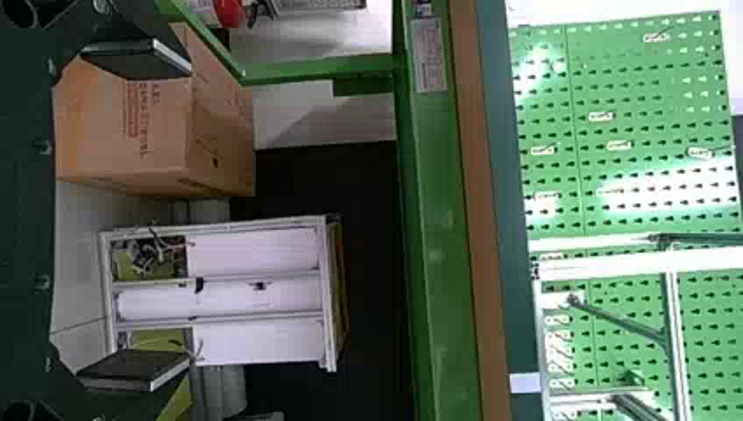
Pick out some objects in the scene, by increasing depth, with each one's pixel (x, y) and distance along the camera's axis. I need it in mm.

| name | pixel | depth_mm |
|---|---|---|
| brown cardboard box | [193, 135] | 792 |
| white drawer cabinet | [270, 290] | 891 |
| green metal pegboard | [624, 127] | 1228 |

